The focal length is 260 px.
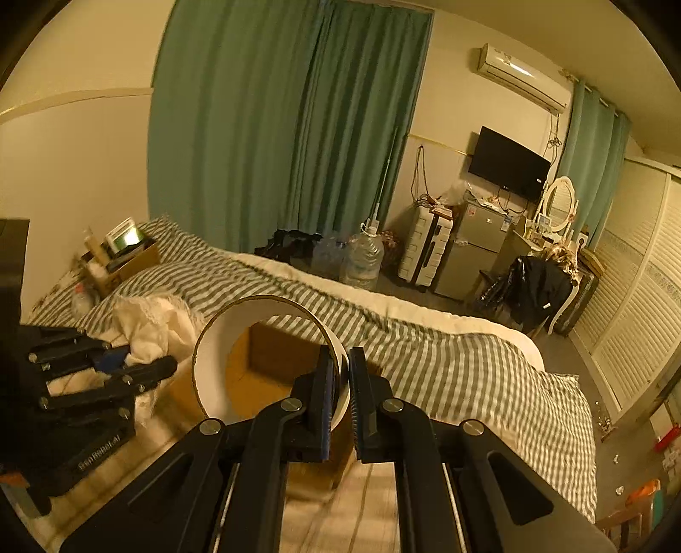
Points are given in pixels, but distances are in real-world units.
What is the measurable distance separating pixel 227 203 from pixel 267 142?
0.580 meters

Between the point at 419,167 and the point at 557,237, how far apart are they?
4.642 feet

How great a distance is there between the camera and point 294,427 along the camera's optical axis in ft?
0.229

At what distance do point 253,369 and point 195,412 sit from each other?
199mm

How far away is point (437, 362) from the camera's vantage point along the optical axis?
0.439 metres

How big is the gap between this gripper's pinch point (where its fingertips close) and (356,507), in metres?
0.253

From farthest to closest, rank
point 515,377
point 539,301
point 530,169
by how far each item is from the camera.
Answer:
1. point 530,169
2. point 539,301
3. point 515,377

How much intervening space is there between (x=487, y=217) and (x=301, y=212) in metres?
1.643

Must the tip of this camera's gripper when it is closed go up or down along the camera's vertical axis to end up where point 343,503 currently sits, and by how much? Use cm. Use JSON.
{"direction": "down", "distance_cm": 23.2}

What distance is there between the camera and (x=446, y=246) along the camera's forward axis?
1895 mm

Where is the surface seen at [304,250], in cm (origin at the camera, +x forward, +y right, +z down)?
(218.7, -29.7, -29.5)

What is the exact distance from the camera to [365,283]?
1.854 meters

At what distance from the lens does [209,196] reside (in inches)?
47.25

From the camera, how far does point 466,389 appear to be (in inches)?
14.53

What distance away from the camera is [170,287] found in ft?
1.424

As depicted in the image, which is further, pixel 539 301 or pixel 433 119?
pixel 433 119

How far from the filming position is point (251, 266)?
0.675 meters

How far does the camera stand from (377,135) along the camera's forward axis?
1.965 metres

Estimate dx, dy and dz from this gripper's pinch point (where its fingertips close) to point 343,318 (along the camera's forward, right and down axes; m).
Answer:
(0.441, 0.006, 0.036)

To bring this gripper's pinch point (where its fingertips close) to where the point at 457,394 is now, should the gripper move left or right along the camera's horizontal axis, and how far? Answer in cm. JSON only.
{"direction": "right", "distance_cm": 18.8}

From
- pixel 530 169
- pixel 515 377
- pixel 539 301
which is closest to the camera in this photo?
pixel 515 377

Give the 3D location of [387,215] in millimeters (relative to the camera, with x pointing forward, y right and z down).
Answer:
(2259, 423, -619)

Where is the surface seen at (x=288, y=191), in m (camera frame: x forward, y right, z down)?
(2.260, -0.466, -0.859)

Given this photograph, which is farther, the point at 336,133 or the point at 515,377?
the point at 336,133

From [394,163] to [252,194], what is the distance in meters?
1.189

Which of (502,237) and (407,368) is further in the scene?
(502,237)

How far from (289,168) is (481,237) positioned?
1717 millimetres
